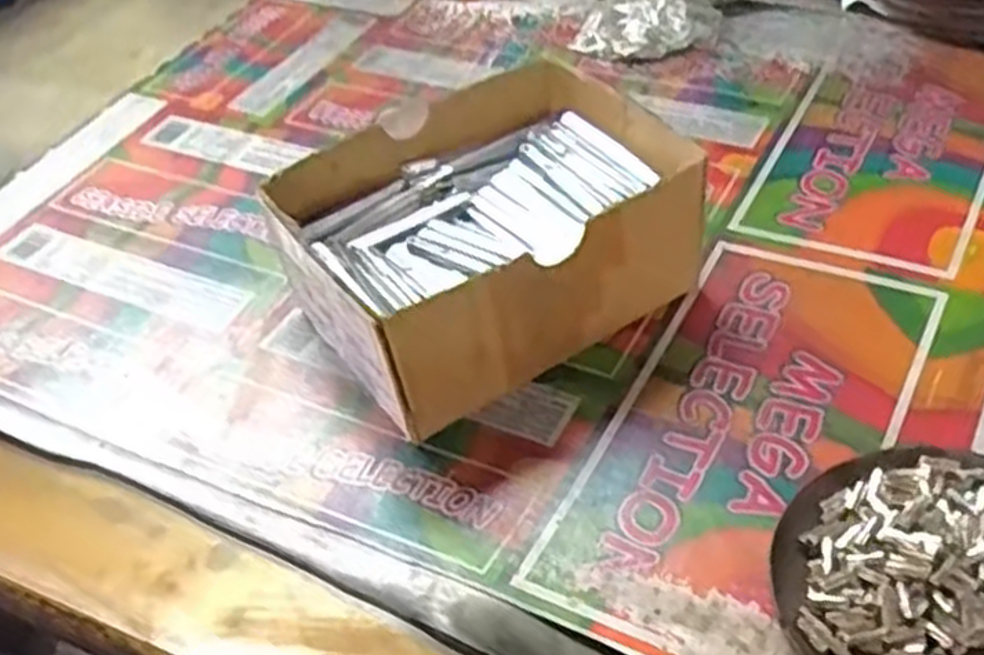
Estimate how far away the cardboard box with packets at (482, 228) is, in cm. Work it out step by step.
Endpoints: (316, 332), (678, 133)
Real size ≈ 18.5 cm
Size in pixels = √((678 - 316)² + (332 - 133)²) = 413 px
Focal length ≈ 960 px
Depth = focal length × real size / size in pixels = 960 × 18.5 / 413 = 43.0 cm
